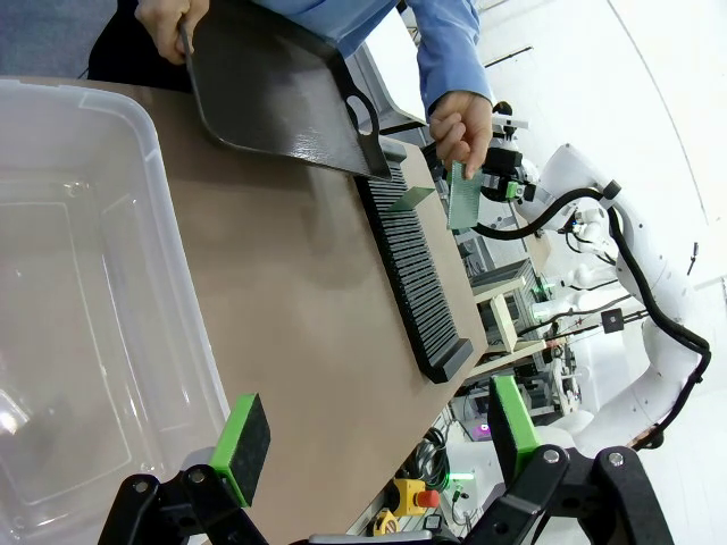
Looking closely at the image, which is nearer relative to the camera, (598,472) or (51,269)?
(598,472)

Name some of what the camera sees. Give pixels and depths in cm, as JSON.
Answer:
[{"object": "box", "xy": [80, 296], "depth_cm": 28.9}]

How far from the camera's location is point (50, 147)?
0.867 ft

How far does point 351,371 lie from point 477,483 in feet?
2.076

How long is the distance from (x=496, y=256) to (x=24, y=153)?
2.953 m

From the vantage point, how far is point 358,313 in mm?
631

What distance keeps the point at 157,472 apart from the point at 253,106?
0.423 m

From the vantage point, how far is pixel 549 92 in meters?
3.273

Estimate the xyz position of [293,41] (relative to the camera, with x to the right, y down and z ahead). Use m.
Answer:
(-0.114, -0.388, 0.591)

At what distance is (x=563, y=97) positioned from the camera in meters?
3.218

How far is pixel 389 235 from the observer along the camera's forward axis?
0.748 m

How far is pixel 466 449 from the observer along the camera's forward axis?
101.8 centimetres

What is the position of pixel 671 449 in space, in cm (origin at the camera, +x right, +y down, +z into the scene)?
(266.8, 147.4, 262.2)

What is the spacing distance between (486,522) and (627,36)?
429.5 centimetres

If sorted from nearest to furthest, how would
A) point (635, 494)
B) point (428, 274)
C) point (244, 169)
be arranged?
point (635, 494) → point (244, 169) → point (428, 274)

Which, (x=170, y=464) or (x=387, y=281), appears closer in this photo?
(x=170, y=464)

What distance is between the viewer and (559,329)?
2.801 meters

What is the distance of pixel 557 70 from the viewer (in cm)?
319.1
